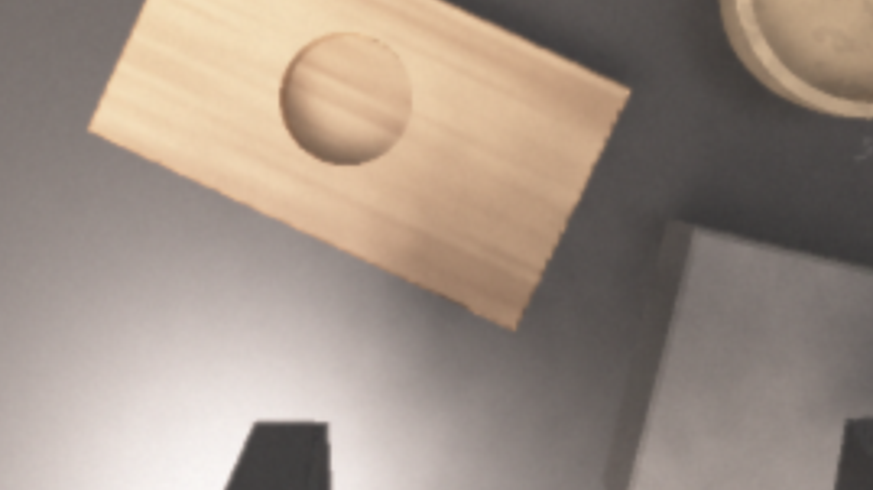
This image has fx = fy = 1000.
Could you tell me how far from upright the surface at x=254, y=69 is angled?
90 deg.
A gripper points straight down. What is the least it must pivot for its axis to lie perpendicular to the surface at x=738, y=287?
0 deg.
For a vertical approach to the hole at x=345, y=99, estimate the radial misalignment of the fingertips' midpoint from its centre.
5.9 cm.
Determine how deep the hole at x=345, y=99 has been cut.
0.7 cm.
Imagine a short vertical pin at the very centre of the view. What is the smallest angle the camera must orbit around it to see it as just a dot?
6 deg.
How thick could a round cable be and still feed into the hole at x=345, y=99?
2.0 cm.
